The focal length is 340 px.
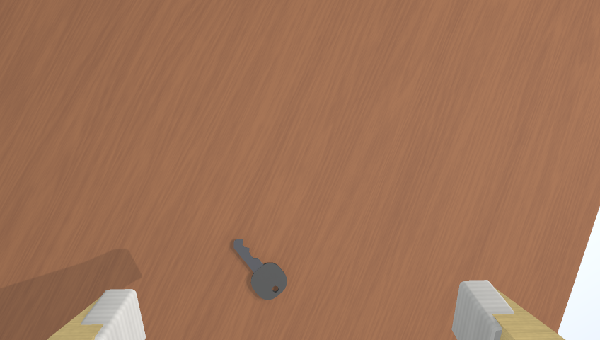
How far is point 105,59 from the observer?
208mm

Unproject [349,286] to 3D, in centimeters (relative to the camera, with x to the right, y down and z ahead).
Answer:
(3.3, 7.6, 22.0)

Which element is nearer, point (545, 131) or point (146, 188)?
point (146, 188)

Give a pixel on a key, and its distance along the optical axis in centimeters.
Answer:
(262,273), 21.0 centimeters

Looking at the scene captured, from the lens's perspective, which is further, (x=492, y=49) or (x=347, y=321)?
(x=492, y=49)

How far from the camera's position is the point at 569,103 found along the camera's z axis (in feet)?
0.821

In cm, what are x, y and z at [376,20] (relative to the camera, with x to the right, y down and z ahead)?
(5.3, -10.3, 23.4)

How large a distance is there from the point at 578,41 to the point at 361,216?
21.4cm

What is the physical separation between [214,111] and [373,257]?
14.1 cm

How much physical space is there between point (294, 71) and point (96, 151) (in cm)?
13.3

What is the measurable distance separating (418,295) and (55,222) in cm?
23.1

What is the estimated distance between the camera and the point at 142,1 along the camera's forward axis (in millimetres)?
213

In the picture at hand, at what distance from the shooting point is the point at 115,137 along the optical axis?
20.6cm

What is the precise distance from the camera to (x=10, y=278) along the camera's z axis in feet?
0.637

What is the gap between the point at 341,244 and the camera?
0.221m

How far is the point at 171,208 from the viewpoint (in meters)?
0.208

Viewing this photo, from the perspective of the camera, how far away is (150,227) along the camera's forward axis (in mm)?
206
